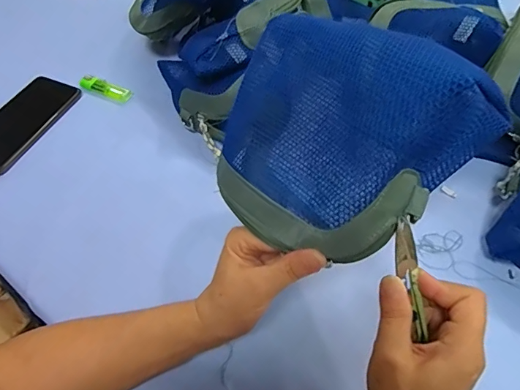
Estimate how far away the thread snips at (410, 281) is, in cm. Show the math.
Opposite edges: (399, 220), (419, 343)
Physical size ~ 8.7 cm
Size in pixels = sqrt((419 - 399)**2 + (343 - 220)**2) = 125 px
Focal length ~ 420 px
Distance from the camera = focal length * physical size / size in pixels = 420 * 8.7 / 125 = 29.2 cm
